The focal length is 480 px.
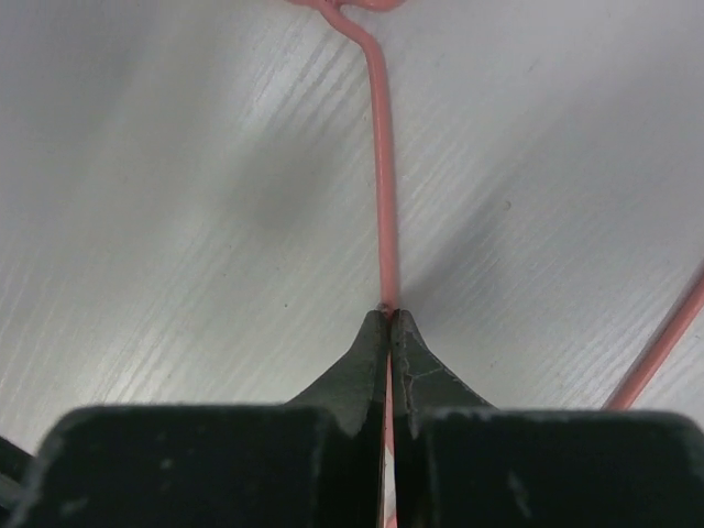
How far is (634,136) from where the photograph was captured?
0.124 metres

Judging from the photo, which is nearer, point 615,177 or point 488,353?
point 615,177

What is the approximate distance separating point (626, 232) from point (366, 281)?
3.10 inches

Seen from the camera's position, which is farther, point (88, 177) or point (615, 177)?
point (88, 177)

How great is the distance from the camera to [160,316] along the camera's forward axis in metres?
0.166

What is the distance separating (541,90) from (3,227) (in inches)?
6.83

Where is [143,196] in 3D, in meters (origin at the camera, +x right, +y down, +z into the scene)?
(-0.064, -0.021, 0.154)

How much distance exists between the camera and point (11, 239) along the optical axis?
16.7 centimetres

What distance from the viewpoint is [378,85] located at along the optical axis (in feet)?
0.431

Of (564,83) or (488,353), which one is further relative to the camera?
(488,353)

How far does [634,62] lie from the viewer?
119 millimetres

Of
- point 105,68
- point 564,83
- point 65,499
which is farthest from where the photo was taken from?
point 105,68

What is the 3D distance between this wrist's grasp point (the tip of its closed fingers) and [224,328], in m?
0.056

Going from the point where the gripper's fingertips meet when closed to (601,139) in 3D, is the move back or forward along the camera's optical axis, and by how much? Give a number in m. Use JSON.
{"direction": "back", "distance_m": 0.023}

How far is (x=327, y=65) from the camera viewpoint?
13.3 cm

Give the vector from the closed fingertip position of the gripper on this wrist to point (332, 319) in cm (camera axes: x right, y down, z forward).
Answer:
(-1.8, 0.1, 0.7)

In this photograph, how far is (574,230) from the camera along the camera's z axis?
0.134 m

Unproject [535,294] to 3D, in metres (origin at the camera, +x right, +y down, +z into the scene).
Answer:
(0.056, 0.009, 0.142)

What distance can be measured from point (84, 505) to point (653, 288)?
0.149 m

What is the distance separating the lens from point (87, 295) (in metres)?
0.168

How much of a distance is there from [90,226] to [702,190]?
0.186 m

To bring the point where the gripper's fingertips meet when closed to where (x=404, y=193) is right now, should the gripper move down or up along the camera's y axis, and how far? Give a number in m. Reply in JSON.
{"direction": "up", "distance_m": 0.038}

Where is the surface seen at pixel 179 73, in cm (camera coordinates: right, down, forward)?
(-4.9, -5.5, 14.1)

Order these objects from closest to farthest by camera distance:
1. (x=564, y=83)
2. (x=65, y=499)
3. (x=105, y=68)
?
(x=65, y=499) < (x=564, y=83) < (x=105, y=68)

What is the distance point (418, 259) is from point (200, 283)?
0.071 meters

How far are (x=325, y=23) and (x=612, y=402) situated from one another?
0.476 ft

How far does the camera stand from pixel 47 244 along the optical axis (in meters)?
0.165
